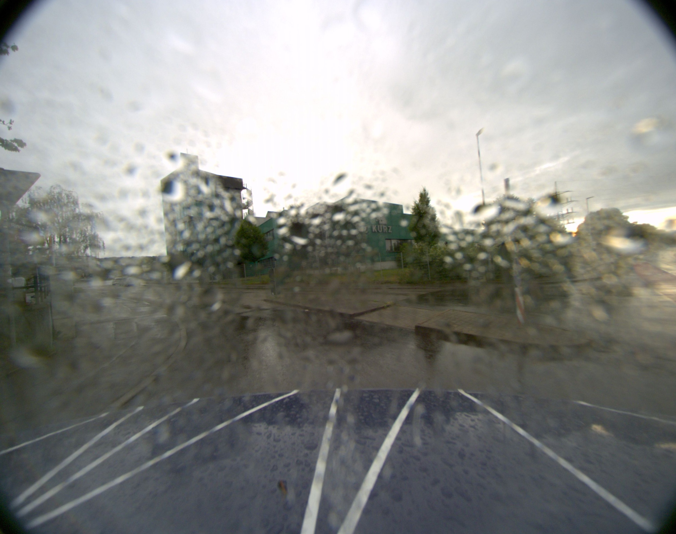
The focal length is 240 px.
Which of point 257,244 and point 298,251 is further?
point 257,244

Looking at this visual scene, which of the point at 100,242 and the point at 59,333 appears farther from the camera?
the point at 100,242

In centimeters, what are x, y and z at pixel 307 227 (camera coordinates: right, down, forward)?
(-314, -416, 2330)

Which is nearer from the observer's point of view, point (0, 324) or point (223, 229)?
point (0, 324)

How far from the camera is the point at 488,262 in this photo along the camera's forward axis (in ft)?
53.1

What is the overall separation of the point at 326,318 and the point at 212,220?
4825 cm

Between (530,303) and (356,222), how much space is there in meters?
14.1

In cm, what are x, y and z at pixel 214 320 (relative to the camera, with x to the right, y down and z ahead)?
(-428, 172, 812)

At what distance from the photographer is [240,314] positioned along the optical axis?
29.4 feet

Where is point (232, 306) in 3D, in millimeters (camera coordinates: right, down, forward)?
(-4836, 1674, 10753)

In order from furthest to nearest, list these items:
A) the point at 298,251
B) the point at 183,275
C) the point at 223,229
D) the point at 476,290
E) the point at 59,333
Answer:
the point at 223,229, the point at 183,275, the point at 298,251, the point at 476,290, the point at 59,333

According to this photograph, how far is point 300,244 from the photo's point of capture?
74.4ft

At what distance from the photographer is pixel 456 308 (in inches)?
657

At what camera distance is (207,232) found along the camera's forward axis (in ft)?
152

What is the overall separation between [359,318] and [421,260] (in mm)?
11353

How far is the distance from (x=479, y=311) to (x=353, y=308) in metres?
11.6

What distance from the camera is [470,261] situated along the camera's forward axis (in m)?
17.0

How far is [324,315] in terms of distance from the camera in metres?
7.80

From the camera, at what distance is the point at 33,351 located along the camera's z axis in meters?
4.09

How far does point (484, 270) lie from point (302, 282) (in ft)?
44.7

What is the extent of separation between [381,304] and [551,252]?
17416 mm

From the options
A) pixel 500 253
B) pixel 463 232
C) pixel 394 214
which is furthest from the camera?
pixel 463 232

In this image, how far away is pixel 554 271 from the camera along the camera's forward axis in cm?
1873
